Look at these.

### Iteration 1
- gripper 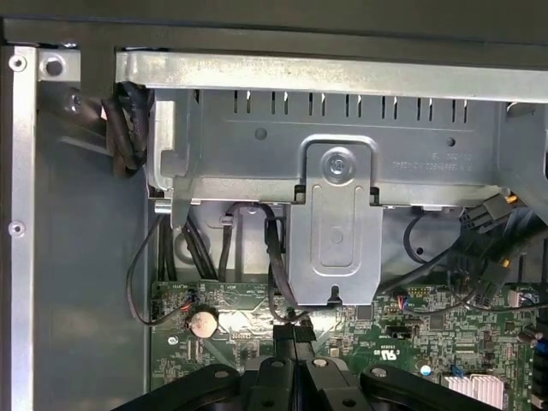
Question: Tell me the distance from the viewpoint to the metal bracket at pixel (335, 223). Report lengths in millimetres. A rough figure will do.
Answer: 177 millimetres.

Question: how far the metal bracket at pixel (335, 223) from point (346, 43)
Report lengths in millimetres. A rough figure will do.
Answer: 93 millimetres.

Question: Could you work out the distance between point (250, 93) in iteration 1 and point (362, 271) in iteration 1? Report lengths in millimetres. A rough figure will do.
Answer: 109 millimetres.


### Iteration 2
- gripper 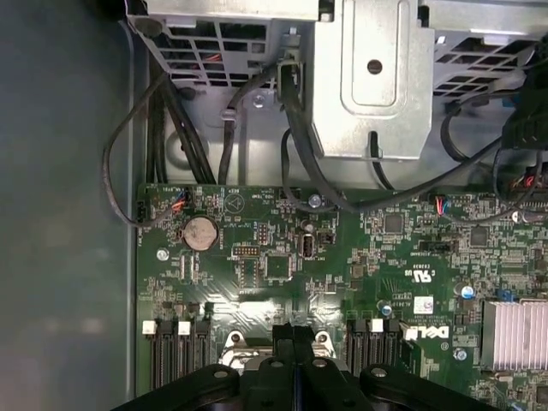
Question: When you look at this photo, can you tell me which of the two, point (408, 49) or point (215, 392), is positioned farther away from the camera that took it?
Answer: Point (408, 49).

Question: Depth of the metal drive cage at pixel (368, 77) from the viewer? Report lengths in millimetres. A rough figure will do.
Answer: 133 millimetres.

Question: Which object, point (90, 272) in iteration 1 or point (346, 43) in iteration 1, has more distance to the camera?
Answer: Point (90, 272) in iteration 1.

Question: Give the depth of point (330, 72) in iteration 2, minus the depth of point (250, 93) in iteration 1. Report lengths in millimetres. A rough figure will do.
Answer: -41 millimetres.


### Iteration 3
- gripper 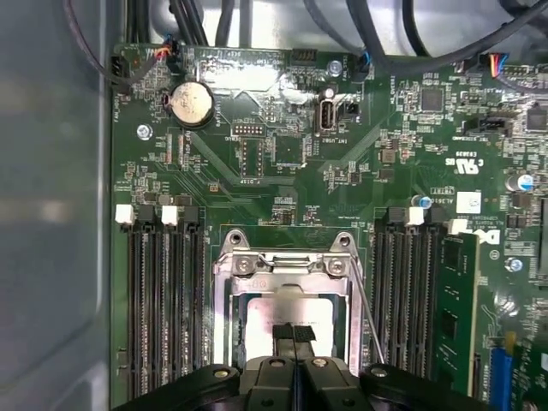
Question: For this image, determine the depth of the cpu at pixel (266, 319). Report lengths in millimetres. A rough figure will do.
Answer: 170 millimetres.

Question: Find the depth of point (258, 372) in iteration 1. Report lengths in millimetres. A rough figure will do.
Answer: 107 millimetres.

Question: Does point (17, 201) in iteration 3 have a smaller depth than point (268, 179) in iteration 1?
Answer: Yes.


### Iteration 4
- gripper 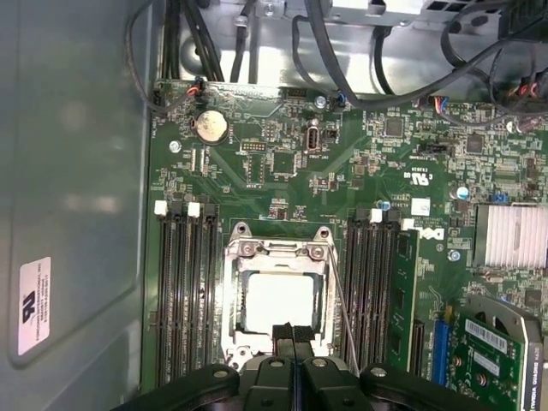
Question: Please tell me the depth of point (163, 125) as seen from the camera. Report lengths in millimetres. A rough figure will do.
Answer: 226 millimetres.

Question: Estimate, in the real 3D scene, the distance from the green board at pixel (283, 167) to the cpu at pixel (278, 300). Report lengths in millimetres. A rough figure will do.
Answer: 89 millimetres.

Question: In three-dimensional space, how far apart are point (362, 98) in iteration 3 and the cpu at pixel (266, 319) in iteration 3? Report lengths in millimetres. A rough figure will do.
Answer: 124 millimetres.


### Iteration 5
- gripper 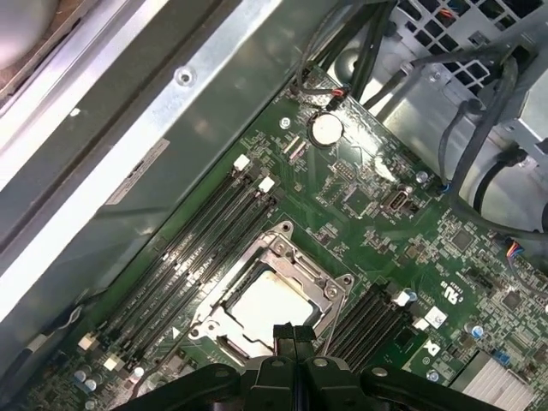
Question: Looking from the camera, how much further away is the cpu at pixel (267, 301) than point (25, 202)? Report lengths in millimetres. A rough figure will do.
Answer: 149 millimetres.

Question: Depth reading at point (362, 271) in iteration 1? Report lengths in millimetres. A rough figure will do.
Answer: 178 millimetres.

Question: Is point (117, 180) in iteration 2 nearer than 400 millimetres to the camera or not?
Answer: Yes.


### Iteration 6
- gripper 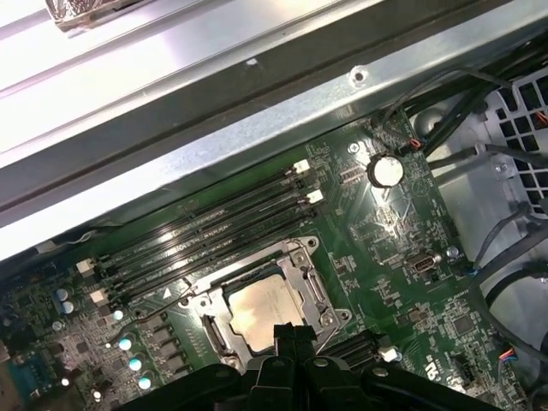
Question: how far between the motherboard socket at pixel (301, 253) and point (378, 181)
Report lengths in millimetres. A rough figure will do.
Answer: 72 millimetres.

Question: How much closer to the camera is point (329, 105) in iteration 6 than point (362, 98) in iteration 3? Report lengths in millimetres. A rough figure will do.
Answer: 95 millimetres.

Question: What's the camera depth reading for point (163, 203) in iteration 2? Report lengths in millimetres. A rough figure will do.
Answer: 212 millimetres.

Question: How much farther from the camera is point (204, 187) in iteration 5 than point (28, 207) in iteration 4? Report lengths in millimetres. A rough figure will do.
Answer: 117 millimetres.

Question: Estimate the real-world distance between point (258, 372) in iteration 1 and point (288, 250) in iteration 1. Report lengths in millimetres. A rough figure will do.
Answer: 77 millimetres.

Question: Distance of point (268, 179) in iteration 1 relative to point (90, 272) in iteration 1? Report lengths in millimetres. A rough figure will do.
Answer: 99 millimetres.

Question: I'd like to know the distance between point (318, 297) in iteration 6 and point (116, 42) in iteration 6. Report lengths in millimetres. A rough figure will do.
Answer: 234 millimetres.

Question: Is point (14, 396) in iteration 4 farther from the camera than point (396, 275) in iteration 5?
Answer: No.

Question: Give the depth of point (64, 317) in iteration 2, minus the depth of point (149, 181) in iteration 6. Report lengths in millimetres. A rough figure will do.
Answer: 57 millimetres.

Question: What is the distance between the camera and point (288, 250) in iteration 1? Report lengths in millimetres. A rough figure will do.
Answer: 177 millimetres.

